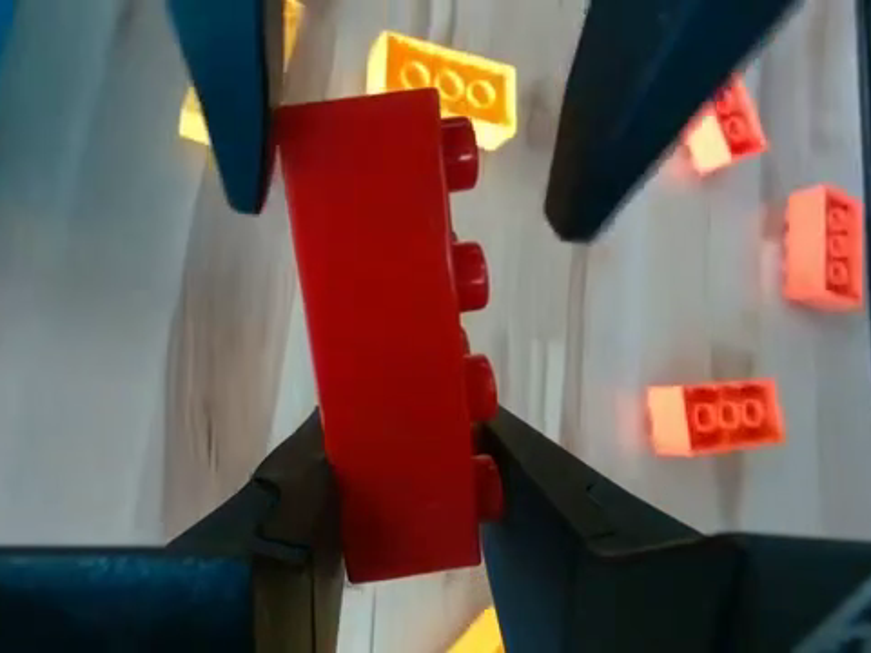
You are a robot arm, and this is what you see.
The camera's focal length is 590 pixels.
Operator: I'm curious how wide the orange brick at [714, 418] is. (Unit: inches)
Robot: 1.2 in
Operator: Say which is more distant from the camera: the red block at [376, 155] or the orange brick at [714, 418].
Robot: The orange brick
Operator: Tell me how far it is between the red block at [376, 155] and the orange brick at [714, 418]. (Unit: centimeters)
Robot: 26.4 cm
